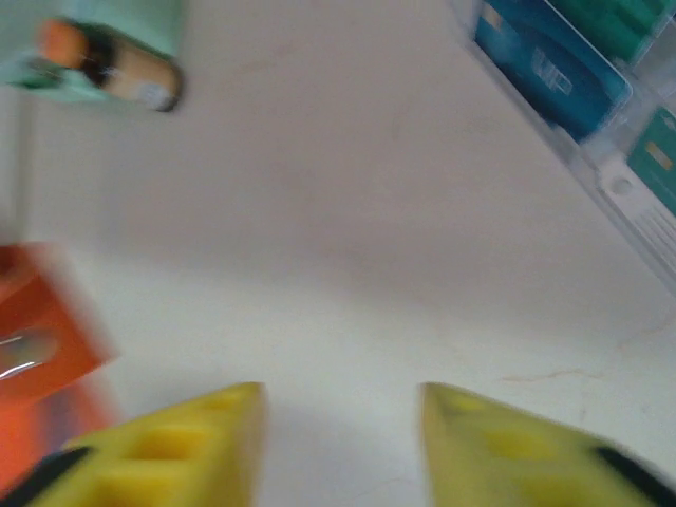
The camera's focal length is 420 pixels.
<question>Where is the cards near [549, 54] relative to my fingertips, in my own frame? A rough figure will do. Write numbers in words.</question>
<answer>nine centimetres to the right / seven centimetres up / twelve centimetres forward</answer>
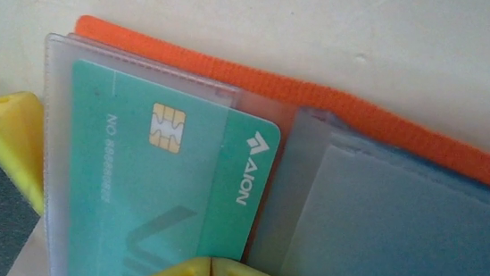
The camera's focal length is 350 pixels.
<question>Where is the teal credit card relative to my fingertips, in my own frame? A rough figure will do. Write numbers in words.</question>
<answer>one centimetre to the left / two centimetres up / one centimetre forward</answer>
